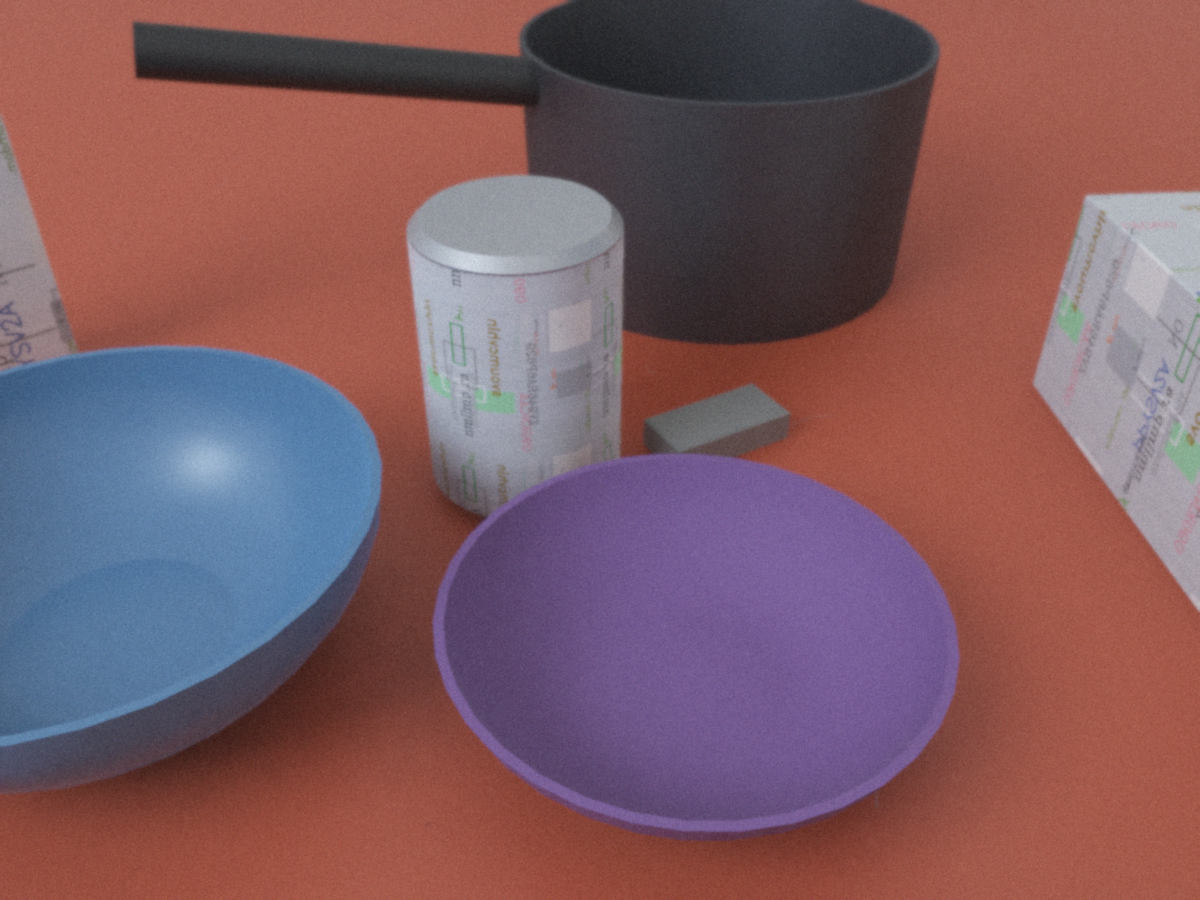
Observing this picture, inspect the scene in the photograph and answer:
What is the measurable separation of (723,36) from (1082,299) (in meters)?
0.278

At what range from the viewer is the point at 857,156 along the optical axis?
1.552ft

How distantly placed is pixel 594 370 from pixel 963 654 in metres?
0.155

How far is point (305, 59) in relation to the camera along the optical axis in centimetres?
45.3

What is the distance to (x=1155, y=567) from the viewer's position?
0.391 m

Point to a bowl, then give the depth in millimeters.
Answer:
[695,645], 355 millimeters

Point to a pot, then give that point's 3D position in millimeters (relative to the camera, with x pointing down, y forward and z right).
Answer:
[676, 172], at (-119, 467, 33)

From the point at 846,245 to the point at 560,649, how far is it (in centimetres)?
25.1

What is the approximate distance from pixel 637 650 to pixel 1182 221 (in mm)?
265

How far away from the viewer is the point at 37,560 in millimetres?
383

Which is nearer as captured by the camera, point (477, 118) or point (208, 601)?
point (208, 601)

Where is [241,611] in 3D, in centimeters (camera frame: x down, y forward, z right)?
(5.4, 36.6, -12.0)

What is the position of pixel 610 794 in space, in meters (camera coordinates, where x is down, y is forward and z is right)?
(0.095, 0.302, 0.003)

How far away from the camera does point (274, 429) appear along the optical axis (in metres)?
0.398

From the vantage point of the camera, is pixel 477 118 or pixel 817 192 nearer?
pixel 817 192

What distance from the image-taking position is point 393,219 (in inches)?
24.72

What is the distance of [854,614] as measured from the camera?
0.350 m

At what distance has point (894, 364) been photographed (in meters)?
0.502
